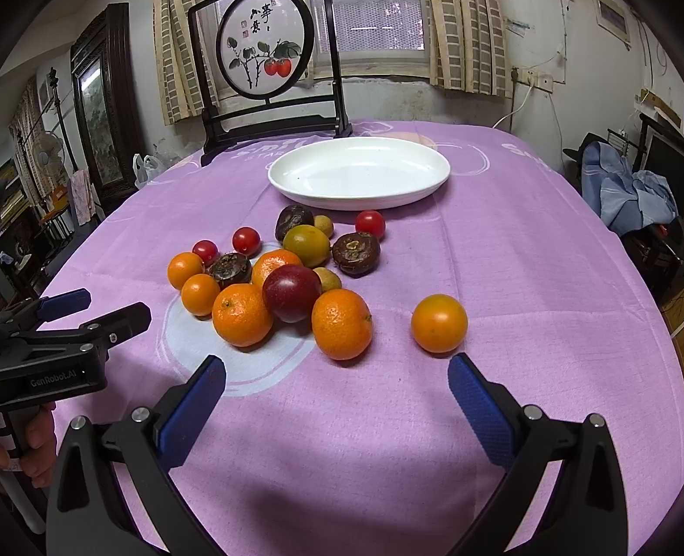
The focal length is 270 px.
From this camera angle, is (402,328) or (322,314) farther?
(402,328)

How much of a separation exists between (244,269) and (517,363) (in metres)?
0.23

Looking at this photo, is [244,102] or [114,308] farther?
[244,102]

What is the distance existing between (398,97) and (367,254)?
1.07 m

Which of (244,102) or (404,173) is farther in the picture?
(244,102)

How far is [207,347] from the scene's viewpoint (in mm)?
185

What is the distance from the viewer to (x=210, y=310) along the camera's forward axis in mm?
202

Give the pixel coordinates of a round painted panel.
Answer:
(263, 52)

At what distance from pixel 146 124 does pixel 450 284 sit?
187.5 centimetres

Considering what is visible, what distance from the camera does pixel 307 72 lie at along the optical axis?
896 mm

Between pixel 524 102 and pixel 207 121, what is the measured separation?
1.23m

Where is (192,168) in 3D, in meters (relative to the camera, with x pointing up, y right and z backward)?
(0.261, -0.354, -0.529)

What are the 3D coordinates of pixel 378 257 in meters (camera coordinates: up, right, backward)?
(0.017, 0.031, -0.223)

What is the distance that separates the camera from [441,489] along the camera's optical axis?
0.10m

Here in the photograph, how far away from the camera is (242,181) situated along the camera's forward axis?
0.41m

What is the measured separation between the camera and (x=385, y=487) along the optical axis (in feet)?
0.35

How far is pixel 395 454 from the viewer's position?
4.78 inches

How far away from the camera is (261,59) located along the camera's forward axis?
1.407 ft
